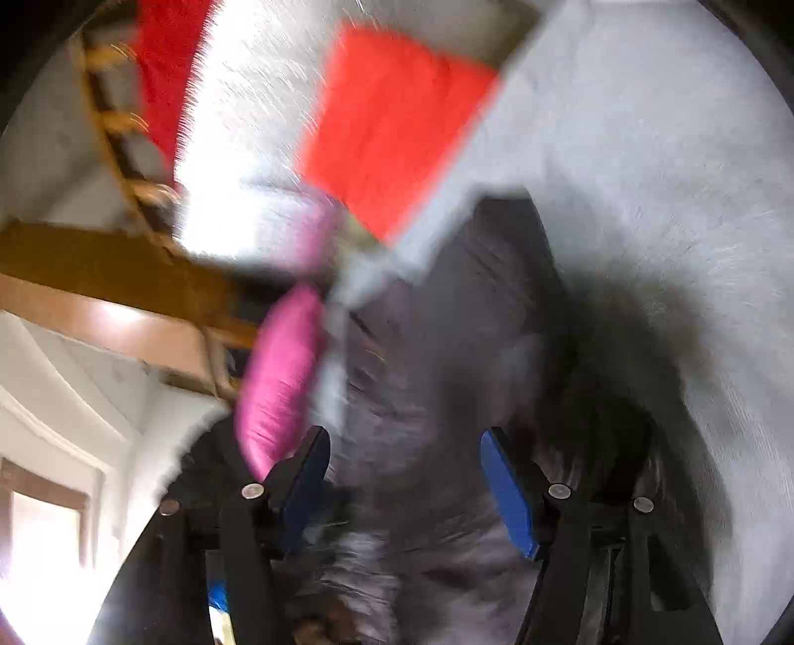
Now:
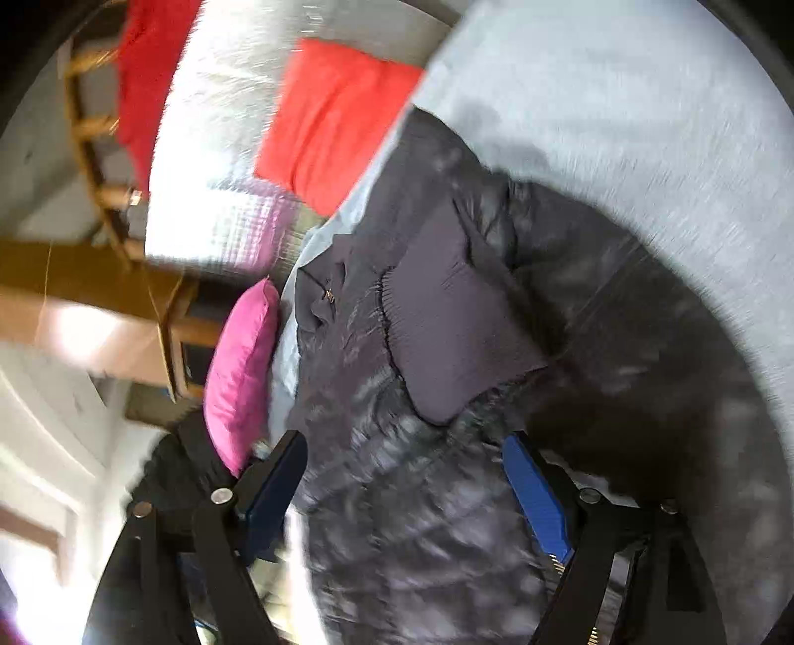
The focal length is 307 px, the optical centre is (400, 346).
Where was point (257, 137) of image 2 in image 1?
[295, 135]
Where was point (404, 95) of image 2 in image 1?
[472, 102]
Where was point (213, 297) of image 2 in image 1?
[252, 294]
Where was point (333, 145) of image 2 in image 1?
[384, 154]
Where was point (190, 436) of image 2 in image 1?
[227, 440]
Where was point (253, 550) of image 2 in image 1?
on the gripper
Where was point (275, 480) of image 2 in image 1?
on the gripper
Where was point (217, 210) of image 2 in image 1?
[255, 210]
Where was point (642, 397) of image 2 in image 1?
on the gripper
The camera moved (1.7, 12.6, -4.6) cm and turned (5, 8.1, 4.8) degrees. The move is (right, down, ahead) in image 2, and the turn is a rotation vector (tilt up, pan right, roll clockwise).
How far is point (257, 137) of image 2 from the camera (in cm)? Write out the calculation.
Same point in image 1: (295, 135)
Lens distortion: too large to triangulate
Estimated depth ≈ 60.1 cm
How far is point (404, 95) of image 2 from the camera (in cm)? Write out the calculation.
Same point in image 1: (472, 102)
Lens distortion: too large to triangulate
Estimated depth ≈ 43.3 cm
